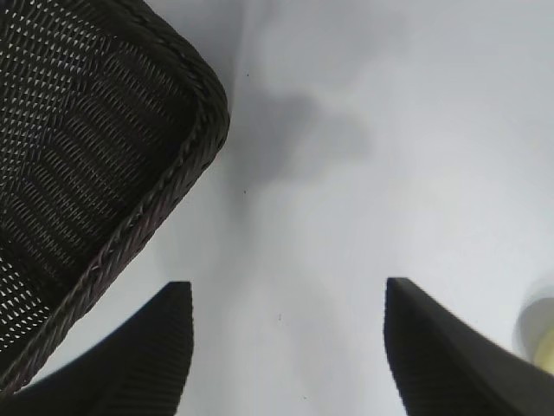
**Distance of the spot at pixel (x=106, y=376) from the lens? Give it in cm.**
7.5 centimetres

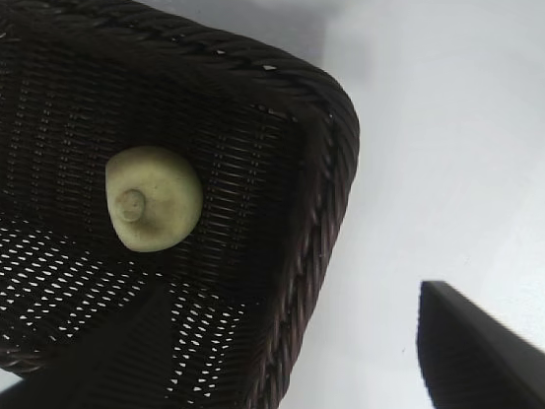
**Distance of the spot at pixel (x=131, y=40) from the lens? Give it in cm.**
20.4 centimetres

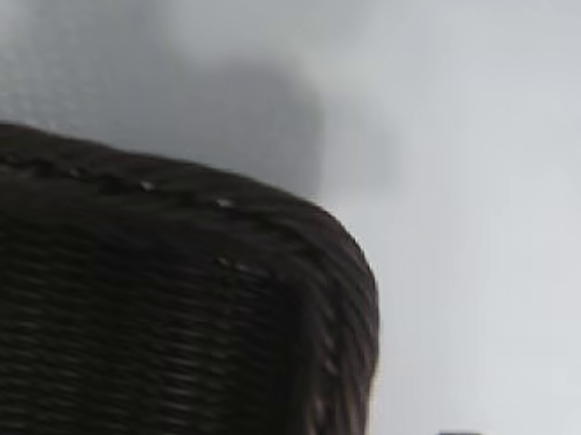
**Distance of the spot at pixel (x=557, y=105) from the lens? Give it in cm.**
29.9 centimetres

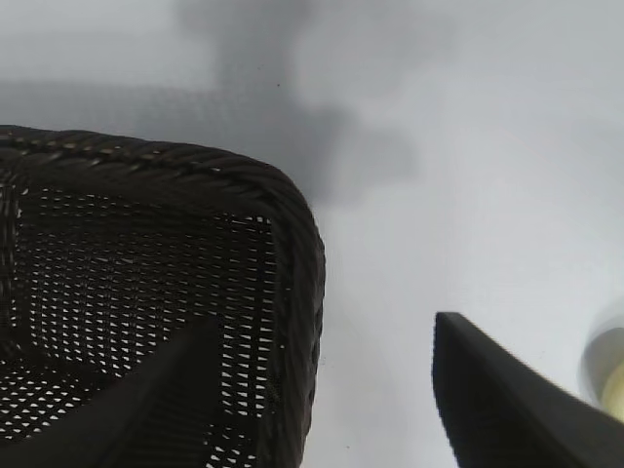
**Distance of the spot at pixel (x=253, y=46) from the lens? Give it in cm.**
32.8 centimetres

